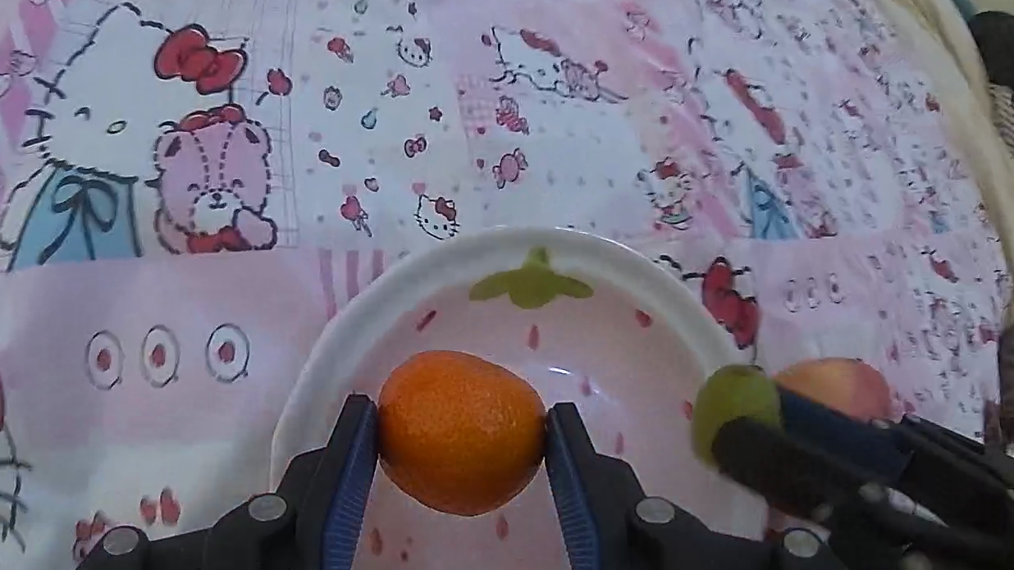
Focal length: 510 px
In a horizontally flipped copy of this photo, which side of the apple would the tangerine seen at x=461, y=433 be on: right or left?
right
If a tool must reach the tangerine seen at x=461, y=433 from the side not facing the apple, is that right or left, from the camera's view?
left
